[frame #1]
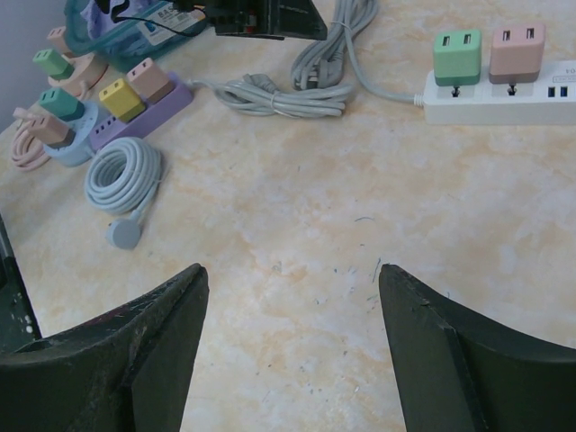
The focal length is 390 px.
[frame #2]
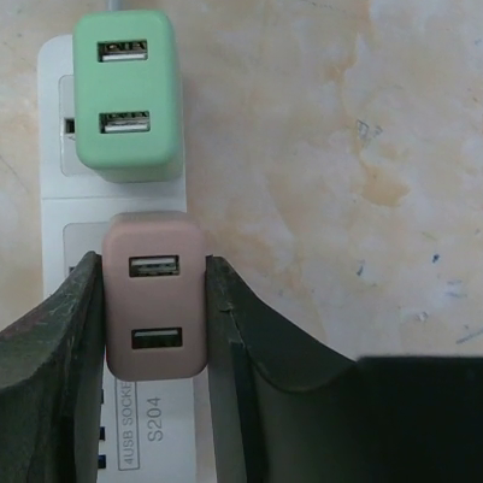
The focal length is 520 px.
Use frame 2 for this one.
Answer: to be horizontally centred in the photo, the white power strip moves right.
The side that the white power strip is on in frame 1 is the right.
